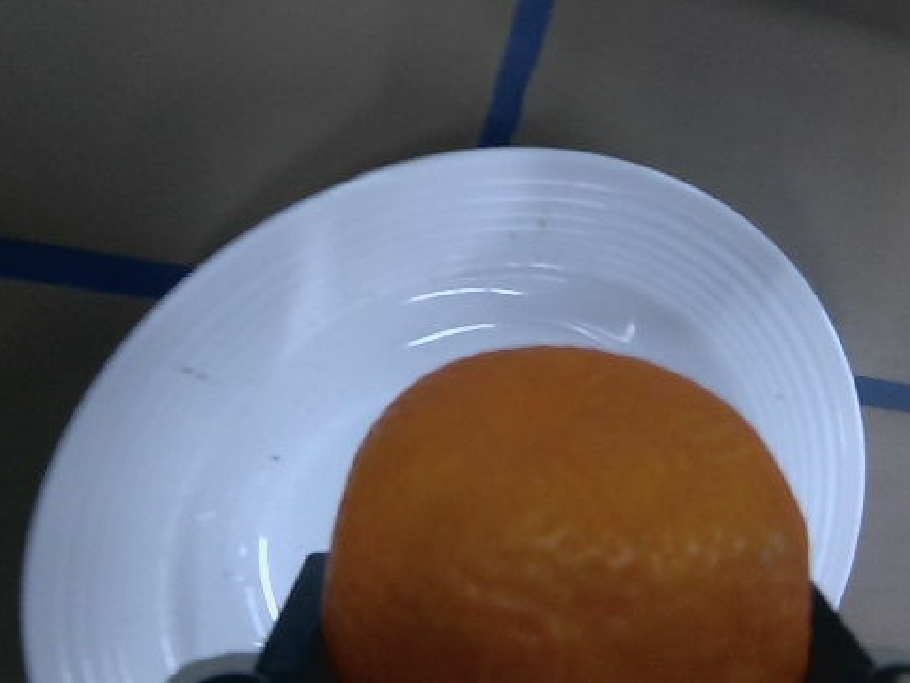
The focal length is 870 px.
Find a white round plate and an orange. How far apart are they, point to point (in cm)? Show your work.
White round plate: at (194, 484), depth ≈ 20.7 cm
Orange: at (570, 544), depth ≈ 12.0 cm
Difference across the image ≈ 8.0 cm
Depth difference = 20.7 - 12.0 = 8.7 cm
Total distance = √(difference across the image² + depth difference²) = √(8.0² + 8.7²) = 11.8 cm
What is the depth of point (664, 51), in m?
0.241
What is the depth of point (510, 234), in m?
0.212
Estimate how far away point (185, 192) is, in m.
0.217
